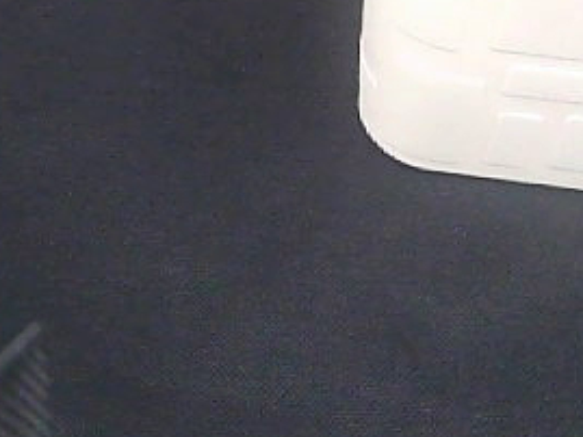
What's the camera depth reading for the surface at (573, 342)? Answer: The depth is 396 mm.
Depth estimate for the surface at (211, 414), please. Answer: Roughly 373 mm from the viewpoint.
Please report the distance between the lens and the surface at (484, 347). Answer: Somewhere near 393 mm.
